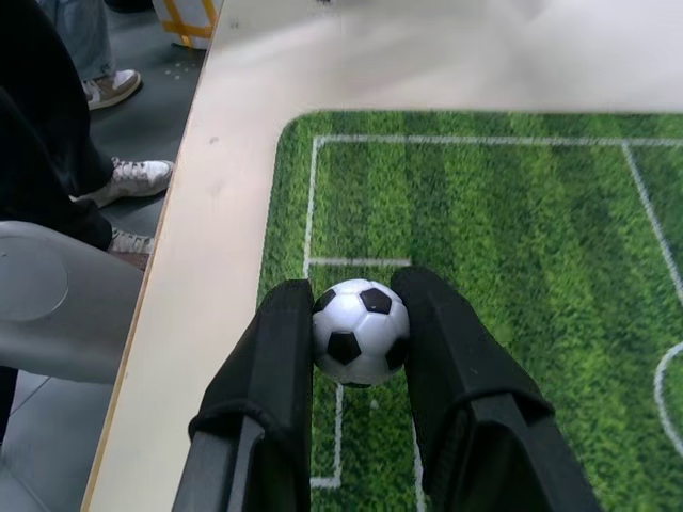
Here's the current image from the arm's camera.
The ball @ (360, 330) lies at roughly 79 mm from the camera.
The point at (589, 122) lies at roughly 150 mm from the camera.
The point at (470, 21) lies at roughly 184 mm from the camera.
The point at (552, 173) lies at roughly 140 mm from the camera.
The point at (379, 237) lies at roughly 132 mm from the camera.
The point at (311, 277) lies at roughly 127 mm from the camera.
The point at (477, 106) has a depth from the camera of 159 mm.
